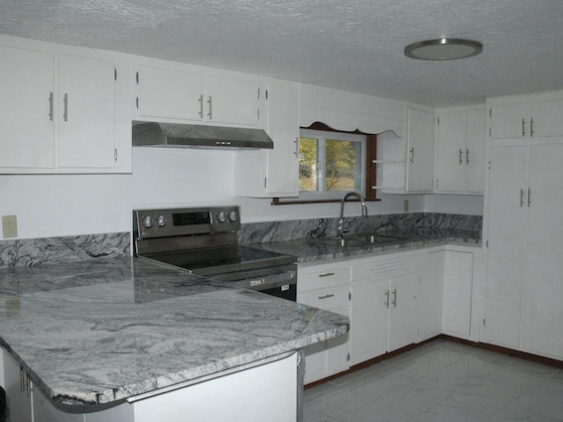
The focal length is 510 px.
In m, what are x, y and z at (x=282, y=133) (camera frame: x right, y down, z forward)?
(0.01, -0.54, 3.53)

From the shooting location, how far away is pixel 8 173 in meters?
2.49

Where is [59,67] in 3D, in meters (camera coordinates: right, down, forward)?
(-1.13, -0.73, 2.59)

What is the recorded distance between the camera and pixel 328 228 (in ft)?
14.1

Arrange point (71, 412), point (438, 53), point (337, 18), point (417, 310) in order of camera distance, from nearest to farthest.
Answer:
point (71, 412) → point (337, 18) → point (438, 53) → point (417, 310)

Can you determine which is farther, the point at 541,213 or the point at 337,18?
the point at 541,213

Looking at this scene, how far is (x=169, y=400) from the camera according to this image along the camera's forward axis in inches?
55.7

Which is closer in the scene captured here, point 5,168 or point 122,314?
point 122,314

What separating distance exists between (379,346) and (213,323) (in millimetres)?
2412

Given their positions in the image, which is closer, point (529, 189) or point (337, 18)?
point (337, 18)

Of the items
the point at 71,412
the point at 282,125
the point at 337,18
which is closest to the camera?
the point at 71,412

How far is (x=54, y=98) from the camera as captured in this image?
2.59 meters

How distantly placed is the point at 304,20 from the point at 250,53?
0.65m

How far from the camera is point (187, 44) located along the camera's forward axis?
2.59 metres

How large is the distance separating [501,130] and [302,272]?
2.09 metres

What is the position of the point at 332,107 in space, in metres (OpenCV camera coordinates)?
(0.38, -0.78, 3.80)

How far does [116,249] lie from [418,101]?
2.80 m

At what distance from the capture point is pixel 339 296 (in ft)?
11.5

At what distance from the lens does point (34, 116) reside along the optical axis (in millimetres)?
2530

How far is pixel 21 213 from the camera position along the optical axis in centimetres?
277

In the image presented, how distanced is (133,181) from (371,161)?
2.32 m

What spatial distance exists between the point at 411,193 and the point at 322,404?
2122 millimetres

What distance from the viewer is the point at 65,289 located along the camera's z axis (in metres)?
2.25
